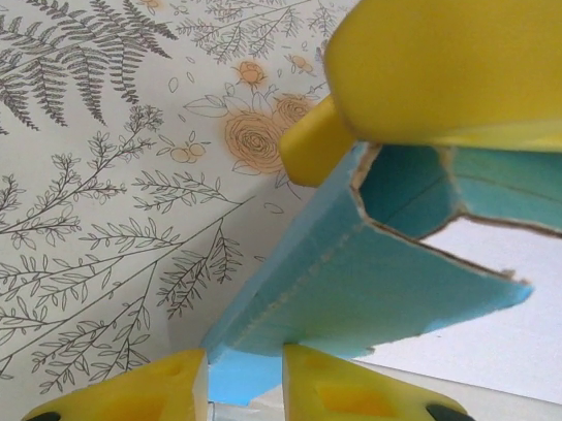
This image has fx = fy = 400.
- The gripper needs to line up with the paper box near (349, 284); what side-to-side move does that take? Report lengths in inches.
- 0.7 inches to the right
